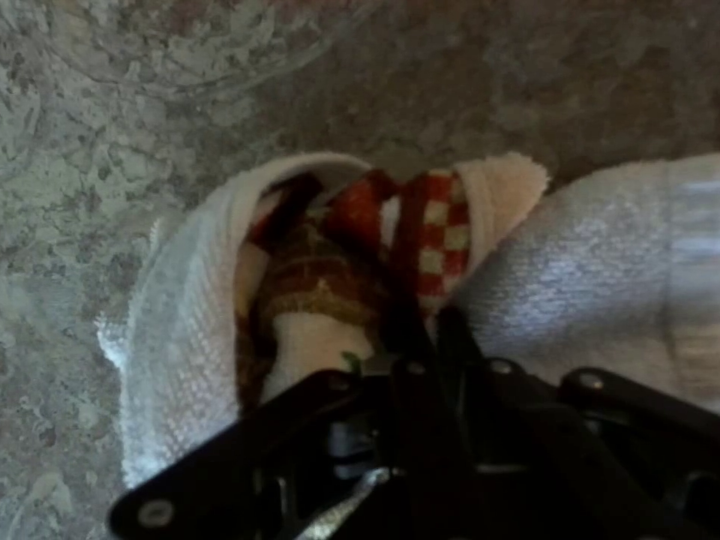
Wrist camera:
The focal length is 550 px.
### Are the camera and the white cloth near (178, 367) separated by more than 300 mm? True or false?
false

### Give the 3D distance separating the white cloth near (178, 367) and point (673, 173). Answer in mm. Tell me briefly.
Just about 129 mm.

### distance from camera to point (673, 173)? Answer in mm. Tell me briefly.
Roughly 138 mm.

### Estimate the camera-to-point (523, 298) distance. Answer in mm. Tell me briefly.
147 mm from the camera.

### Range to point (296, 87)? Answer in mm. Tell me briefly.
Somewhere near 188 mm.

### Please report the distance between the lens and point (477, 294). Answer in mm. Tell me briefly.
Approximately 150 mm.

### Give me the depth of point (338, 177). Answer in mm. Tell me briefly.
Estimated at 168 mm.

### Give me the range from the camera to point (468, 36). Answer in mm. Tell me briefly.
167 mm or so.

